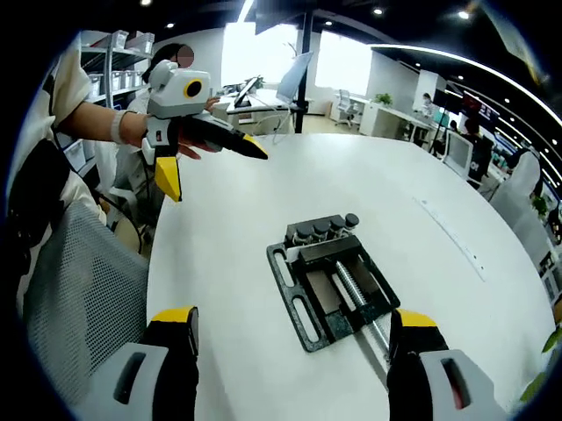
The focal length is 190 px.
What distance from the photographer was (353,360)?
15.3cm

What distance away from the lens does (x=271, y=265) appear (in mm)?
238

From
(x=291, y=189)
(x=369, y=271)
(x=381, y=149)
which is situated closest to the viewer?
(x=369, y=271)

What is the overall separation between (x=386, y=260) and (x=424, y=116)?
485.3 cm

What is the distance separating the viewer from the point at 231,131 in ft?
0.769

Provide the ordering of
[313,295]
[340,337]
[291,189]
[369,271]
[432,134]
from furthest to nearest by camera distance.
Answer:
1. [432,134]
2. [291,189]
3. [369,271]
4. [313,295]
5. [340,337]

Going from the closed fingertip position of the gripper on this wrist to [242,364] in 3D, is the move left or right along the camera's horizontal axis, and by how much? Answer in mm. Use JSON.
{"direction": "left", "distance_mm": 52}

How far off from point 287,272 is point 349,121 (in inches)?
191.75

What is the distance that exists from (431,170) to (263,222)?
73.3 cm

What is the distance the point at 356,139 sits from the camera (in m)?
0.708

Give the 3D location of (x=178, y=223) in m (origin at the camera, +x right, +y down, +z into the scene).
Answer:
(-0.194, 0.000, 0.284)

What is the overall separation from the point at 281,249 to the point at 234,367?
16.5cm

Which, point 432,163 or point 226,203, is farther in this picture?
point 432,163

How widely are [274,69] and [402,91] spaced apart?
12.380 feet

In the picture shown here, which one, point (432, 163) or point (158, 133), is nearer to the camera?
point (158, 133)

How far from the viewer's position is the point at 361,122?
12.177 ft

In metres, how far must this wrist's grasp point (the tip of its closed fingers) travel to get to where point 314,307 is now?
0.076

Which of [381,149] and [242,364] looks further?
[381,149]

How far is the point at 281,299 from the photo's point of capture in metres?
0.207

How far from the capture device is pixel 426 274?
0.776ft

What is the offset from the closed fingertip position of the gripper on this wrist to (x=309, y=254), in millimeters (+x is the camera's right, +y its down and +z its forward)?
(18, -27, 79)

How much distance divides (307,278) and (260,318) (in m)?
0.071

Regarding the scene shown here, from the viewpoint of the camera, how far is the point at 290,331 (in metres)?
0.179

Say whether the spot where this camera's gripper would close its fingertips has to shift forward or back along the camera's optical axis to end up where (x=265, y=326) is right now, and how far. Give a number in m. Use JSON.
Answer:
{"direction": "forward", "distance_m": 0.056}

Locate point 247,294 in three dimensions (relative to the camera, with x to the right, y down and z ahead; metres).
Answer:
(-0.051, 0.085, 0.209)

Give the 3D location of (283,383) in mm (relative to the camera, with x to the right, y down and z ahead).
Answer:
(-6, 160, 135)

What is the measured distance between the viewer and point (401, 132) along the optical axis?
351.6 centimetres
